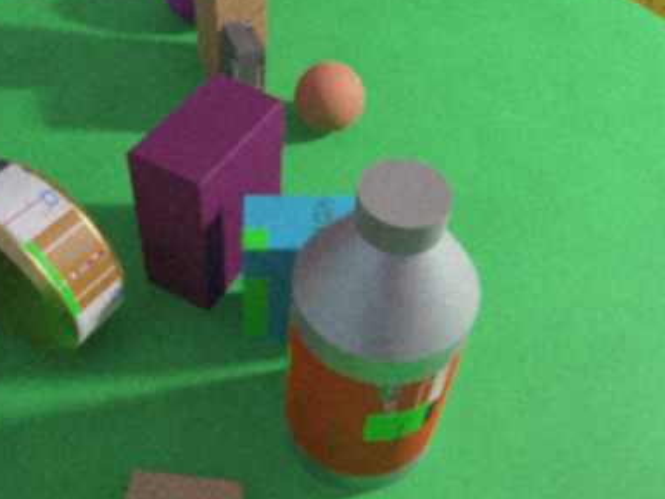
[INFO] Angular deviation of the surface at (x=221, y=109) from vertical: 90 degrees
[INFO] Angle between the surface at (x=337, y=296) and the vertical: 34 degrees
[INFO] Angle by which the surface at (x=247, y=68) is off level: 90 degrees
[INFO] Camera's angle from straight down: 40 degrees
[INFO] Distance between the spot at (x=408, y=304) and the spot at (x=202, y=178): 0.114 m
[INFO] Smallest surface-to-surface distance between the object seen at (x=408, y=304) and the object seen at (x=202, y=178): 0.057 m
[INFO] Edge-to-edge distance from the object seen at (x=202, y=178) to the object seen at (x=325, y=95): 0.067 m
